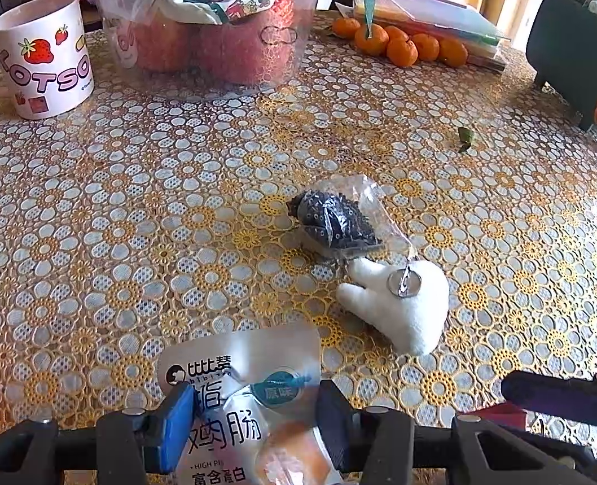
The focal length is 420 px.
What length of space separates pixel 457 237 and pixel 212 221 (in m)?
0.159

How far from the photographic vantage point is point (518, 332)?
0.227 meters

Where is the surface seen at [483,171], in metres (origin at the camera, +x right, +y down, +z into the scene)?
(0.152, -0.061, 0.322)

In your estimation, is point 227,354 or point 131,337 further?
point 131,337

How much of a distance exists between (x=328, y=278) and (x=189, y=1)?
23.6cm

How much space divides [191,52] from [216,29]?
0.035 m

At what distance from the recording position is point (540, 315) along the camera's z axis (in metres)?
0.237

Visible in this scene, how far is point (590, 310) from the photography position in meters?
0.246

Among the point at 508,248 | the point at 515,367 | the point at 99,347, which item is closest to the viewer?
the point at 99,347

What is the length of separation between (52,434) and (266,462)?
76 millimetres

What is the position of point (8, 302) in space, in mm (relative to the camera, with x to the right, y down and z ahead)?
(-163, 31, 197)

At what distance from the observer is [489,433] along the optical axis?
0.081 meters

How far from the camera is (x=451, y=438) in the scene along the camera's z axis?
0.086 m

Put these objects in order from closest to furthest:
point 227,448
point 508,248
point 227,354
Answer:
point 227,448
point 227,354
point 508,248

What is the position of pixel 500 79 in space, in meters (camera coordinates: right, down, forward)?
(0.258, -0.210, 0.464)

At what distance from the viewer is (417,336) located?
0.636 feet

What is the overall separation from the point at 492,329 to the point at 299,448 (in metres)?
0.150

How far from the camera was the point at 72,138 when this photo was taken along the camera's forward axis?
0.294 m

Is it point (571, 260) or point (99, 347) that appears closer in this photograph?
point (99, 347)

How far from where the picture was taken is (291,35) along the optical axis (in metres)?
0.336

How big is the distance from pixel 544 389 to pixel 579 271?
0.538ft

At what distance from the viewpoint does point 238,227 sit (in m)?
0.251
